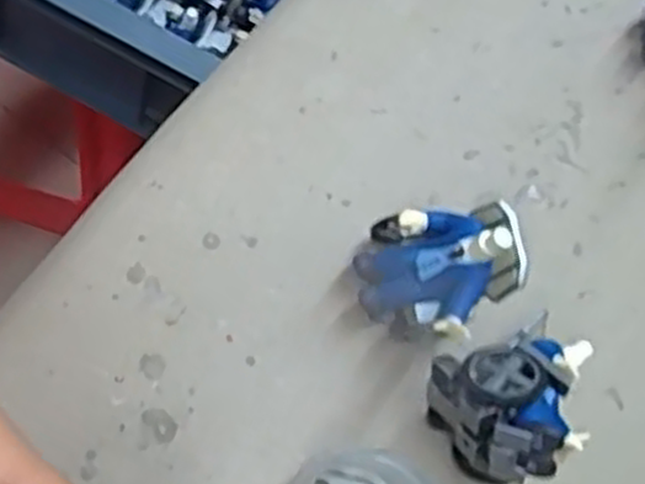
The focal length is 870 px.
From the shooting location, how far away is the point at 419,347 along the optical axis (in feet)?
1.195

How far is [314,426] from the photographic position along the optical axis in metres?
0.345

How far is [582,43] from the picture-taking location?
44.5 cm

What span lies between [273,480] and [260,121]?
15.1cm

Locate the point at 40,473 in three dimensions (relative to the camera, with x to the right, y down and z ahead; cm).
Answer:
(-7.0, 5.8, 20.5)

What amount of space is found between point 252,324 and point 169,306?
0.113 feet

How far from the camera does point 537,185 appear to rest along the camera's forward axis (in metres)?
0.412

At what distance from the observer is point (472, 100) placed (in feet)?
1.366

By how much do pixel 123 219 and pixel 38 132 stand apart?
868 millimetres

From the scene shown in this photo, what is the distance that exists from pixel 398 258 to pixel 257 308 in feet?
0.189

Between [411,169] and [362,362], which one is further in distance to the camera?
[411,169]

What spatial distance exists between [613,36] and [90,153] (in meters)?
0.558

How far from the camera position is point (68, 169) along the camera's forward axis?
1.159m

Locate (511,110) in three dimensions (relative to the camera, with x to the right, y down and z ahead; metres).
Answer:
(0.079, -0.057, 0.420)

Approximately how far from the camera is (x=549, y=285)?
39.8 centimetres

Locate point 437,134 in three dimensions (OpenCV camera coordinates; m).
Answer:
(0.047, -0.046, 0.406)

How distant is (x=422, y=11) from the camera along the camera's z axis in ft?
1.400

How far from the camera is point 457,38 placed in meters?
0.424

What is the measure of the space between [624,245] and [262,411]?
17.6cm
